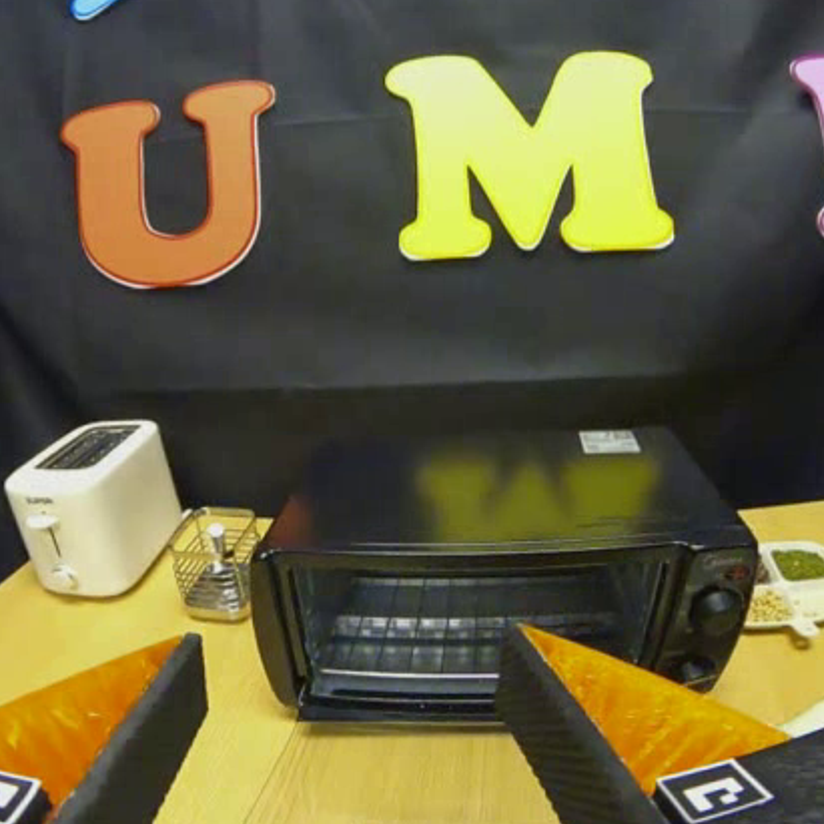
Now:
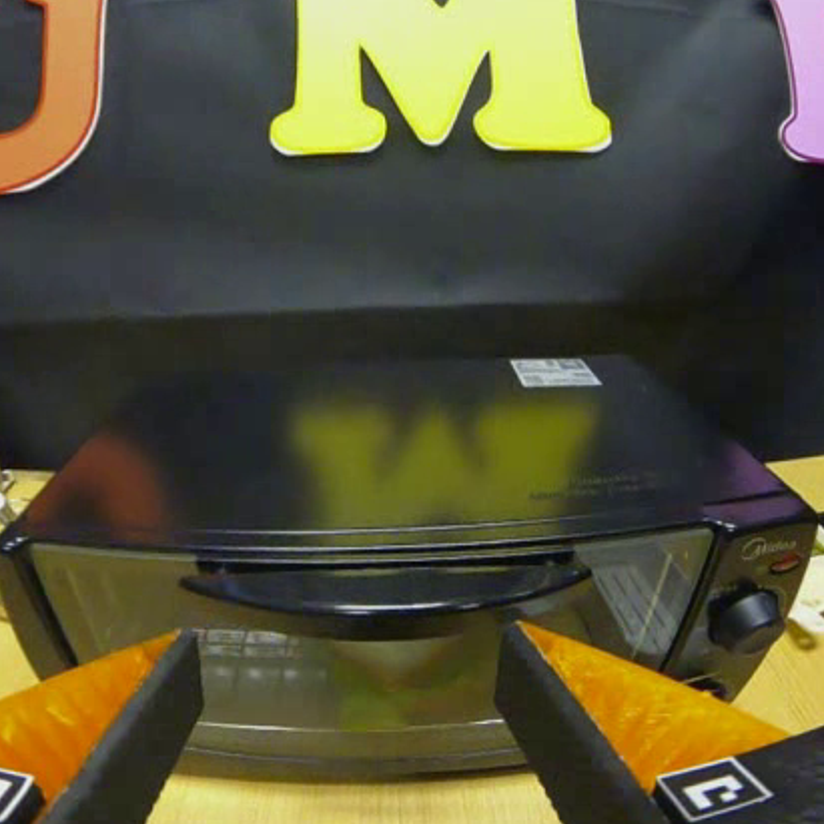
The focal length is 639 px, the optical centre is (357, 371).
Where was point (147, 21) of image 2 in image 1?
[291, 139]
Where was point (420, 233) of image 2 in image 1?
[516, 320]
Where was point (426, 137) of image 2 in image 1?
[522, 243]
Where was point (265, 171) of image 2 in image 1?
[394, 271]
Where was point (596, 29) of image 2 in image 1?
[660, 136]
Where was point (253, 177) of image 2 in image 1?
[384, 275]
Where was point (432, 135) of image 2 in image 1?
[527, 241]
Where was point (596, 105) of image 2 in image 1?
[661, 207]
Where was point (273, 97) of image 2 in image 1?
[400, 209]
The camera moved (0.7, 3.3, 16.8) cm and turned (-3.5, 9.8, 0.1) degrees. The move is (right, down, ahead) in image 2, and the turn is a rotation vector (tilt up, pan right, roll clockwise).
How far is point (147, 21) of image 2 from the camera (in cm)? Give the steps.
Match in image 1: (291, 139)
Lens distortion: too large to triangulate
Depth ≈ 51.5 cm
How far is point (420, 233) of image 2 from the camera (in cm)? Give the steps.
Match in image 1: (516, 320)
Lens distortion: too large to triangulate
Depth ≈ 57.6 cm
